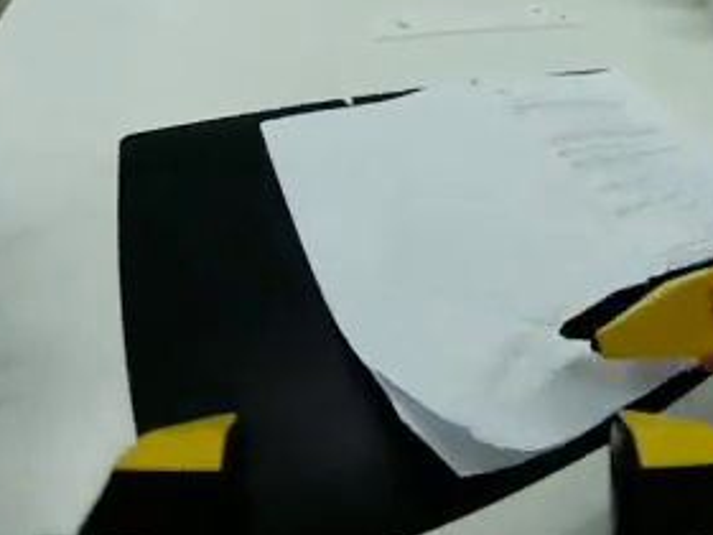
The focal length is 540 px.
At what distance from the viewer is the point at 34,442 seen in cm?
22.0

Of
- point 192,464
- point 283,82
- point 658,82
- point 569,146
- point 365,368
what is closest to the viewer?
point 192,464

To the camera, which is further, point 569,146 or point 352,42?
point 352,42

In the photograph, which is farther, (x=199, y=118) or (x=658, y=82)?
(x=658, y=82)

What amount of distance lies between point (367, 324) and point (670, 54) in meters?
0.57

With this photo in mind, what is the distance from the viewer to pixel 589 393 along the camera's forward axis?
0.806ft

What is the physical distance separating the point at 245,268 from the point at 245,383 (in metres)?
0.07

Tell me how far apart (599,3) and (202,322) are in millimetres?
717

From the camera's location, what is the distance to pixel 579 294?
287 mm

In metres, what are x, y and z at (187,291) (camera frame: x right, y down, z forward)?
(-0.094, 0.015, 0.289)

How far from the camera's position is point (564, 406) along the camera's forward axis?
9.53 inches

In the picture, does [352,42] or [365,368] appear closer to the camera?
[365,368]

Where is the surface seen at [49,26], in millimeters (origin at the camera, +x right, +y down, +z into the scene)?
(-381, -265, 523)

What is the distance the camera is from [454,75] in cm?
46.8

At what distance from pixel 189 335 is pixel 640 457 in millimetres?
230

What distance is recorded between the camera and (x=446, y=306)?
0.935 feet

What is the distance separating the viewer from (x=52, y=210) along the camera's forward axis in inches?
12.76

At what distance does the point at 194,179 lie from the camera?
35.2cm

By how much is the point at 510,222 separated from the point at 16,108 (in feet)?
1.42

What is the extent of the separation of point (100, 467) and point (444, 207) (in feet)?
0.82

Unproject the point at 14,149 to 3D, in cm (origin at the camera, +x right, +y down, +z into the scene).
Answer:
(-28.3, -8.2, 36.7)

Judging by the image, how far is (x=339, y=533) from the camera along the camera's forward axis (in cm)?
20.8

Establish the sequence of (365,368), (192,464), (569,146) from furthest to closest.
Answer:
(569,146), (365,368), (192,464)
